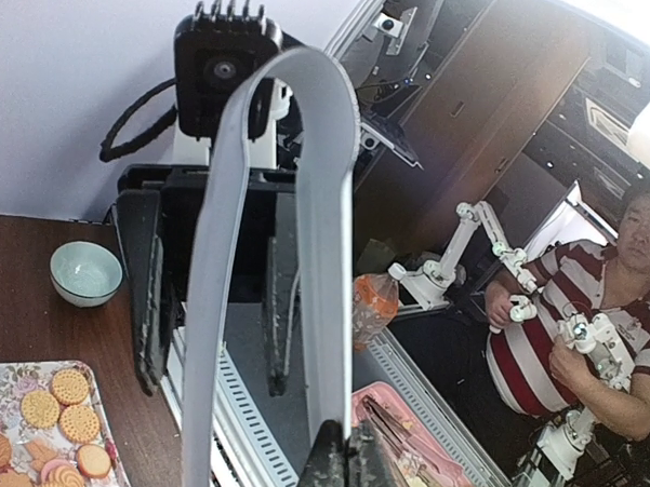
[INFO] the point at [426, 482] z-depth: 491 millimeters
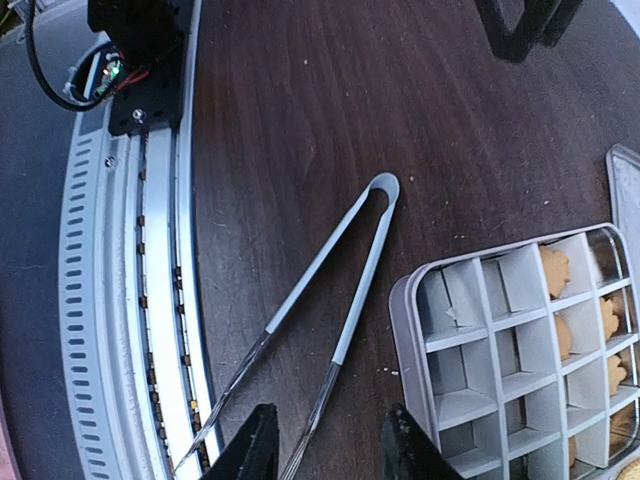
[INFO] the point at [439, 251] z-depth: 236 millimeters
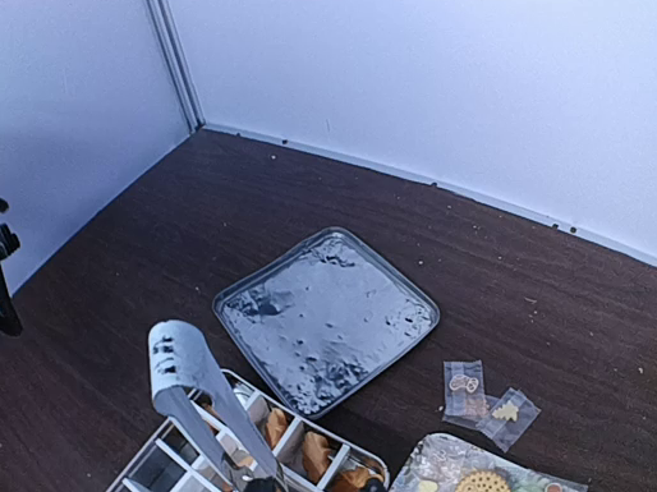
[INFO] the point at [591, 63] z-depth: 381 millimeters
